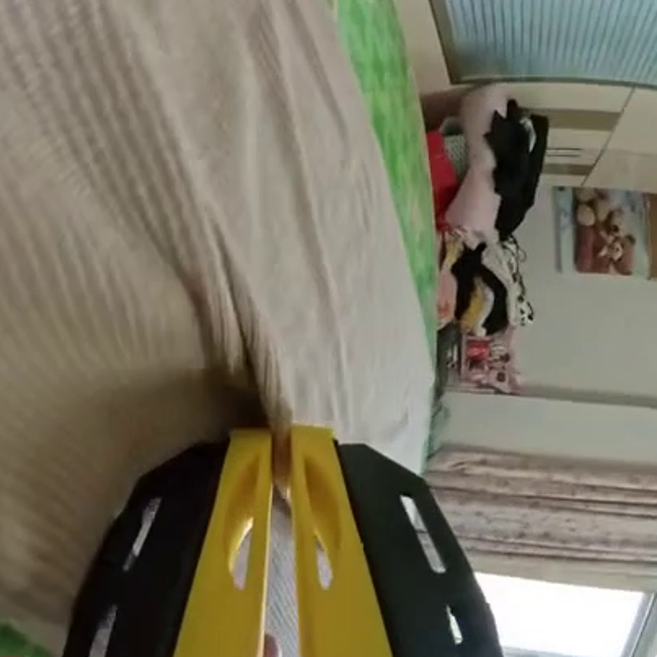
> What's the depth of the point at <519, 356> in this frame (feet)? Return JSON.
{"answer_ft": 7.6}
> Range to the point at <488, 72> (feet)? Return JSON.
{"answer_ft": 3.9}
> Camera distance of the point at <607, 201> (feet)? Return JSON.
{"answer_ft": 7.1}
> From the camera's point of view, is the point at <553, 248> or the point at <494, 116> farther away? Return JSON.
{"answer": "point at <553, 248>"}
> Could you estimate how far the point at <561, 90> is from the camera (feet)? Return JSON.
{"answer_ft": 4.0}
